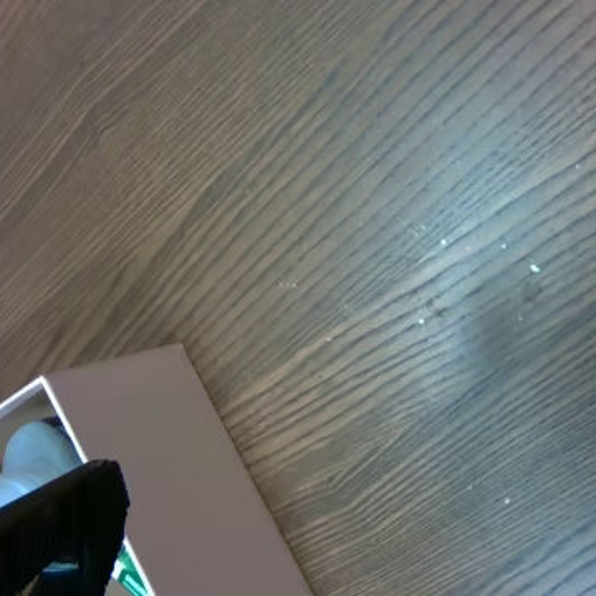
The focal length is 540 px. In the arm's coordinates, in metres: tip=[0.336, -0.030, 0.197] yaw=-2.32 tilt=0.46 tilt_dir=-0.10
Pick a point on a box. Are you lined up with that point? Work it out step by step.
Box: pixel (129, 403)
Where the gripper would land: (483, 335)
Error right in the picture ≈ -0.185 m
Error up in the picture ≈ -0.038 m
Picture right, in the arm's axes = (cos(yaw), sin(yaw)) = (cos(-2.32), sin(-2.32)) = (-0.681, -0.732)
Picture up, in the arm's axes = (-sin(yaw), cos(yaw)) = (0.732, -0.681)
Move = error right × picture right + error up × picture up = -0.185 × (-0.681, -0.732) + (-0.038) × (0.732, -0.681) = (0.098, 0.161) m
Goal = tip + move = (0.336, -0.030) + (0.098, 0.161) = (0.434, 0.131) m
Distance to move = √(0.098² + 0.161²) = 0.188 m
Lined up (within 0.02 m)? 0.188 ≥ 0.02, so no
